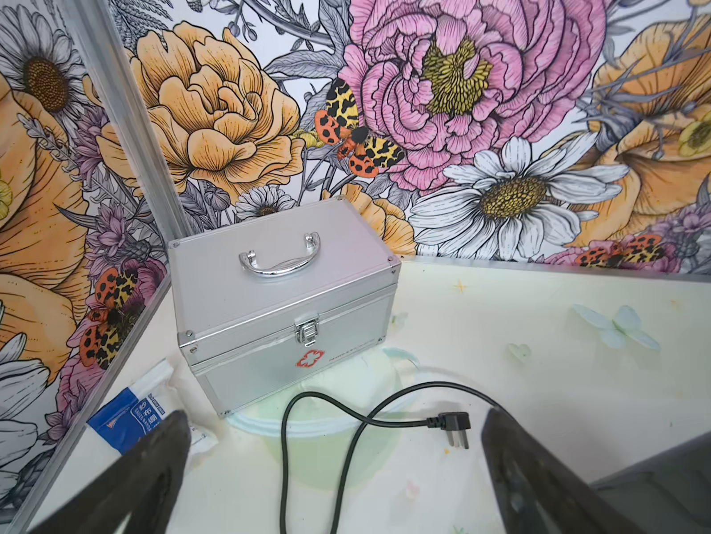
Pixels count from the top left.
> Find the depth of the spot at column 617, row 35. Roughly is fine. Tell me briefly.
Roughly 0.39 meters.
> How far away from the viewer does the spot at column 463, row 272 sit? Roughly is fine. Tell me briefly.
About 0.60 meters from the camera.
> Distance from camera to the spot at column 663, row 228: does it exceed 0.9 meters? Write 1 for yes and 0 for no.
0
> Is the spot at column 391, row 198 at a shallower depth than the spot at column 467, row 389? Write 1 for yes and 0 for no.
0
> I'd like the distance from the camera to the spot at column 143, row 42. Roughly is fine. Answer in a sentence.
It's about 0.39 meters away.
> How far is it from the spot at column 663, row 228 over to the spot at column 143, row 42? Roughly is fine. Tell me briefly.
approx 0.91 meters
